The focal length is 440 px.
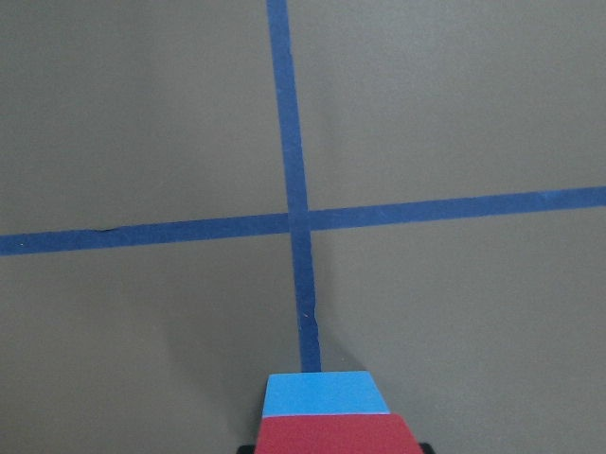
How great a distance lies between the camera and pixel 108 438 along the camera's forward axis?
0.220 meters

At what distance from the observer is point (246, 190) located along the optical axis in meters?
0.219

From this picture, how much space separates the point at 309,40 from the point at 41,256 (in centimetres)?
17.2

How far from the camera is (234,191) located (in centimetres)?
21.9

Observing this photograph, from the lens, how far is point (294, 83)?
0.718ft

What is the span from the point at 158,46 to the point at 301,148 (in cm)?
8.7

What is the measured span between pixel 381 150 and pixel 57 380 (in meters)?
0.199

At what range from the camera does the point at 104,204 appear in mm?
219

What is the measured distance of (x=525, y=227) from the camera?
8.71 inches

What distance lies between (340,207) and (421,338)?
78 millimetres

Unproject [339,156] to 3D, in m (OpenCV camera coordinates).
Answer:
(0.018, -0.036, 0.220)

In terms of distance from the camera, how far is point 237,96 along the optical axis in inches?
8.61

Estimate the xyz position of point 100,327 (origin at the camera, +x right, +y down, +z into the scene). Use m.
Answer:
(-0.101, 0.049, 0.219)

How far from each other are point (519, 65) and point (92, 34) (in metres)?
0.214

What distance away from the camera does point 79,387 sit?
22.0cm

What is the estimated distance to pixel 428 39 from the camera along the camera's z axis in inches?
8.64

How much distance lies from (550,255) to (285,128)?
0.148 m

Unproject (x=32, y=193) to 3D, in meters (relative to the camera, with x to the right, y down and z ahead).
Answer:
(-0.134, -0.018, 0.218)
